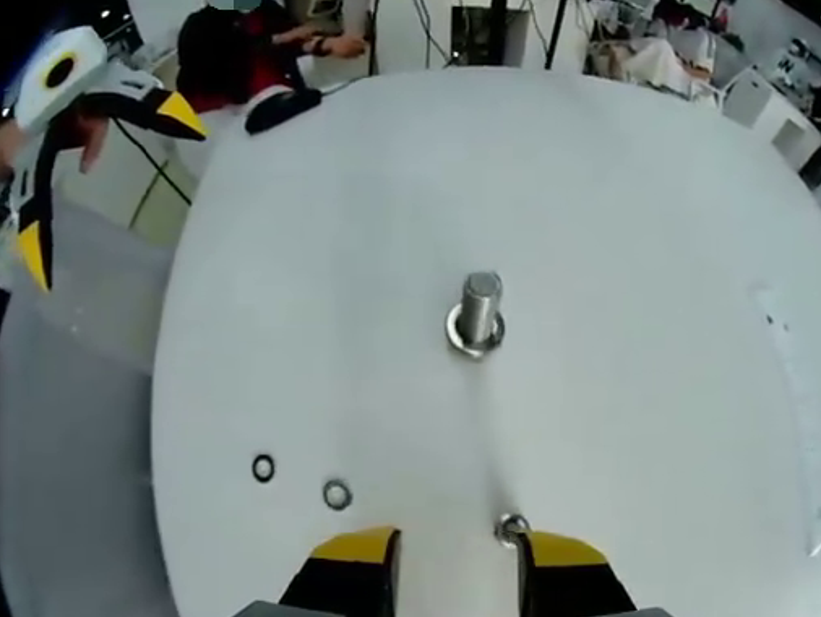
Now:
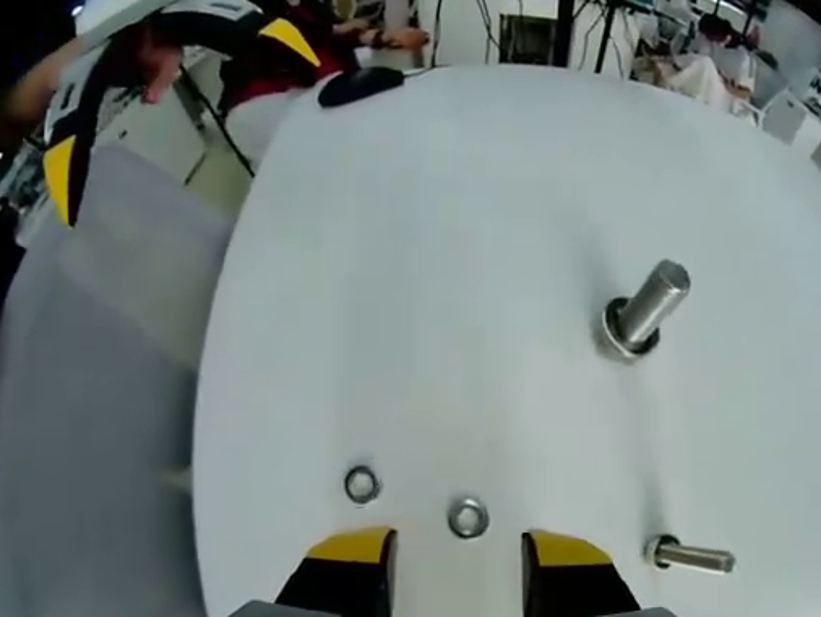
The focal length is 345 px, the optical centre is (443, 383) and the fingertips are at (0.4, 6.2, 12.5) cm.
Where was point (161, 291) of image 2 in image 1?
[119, 324]
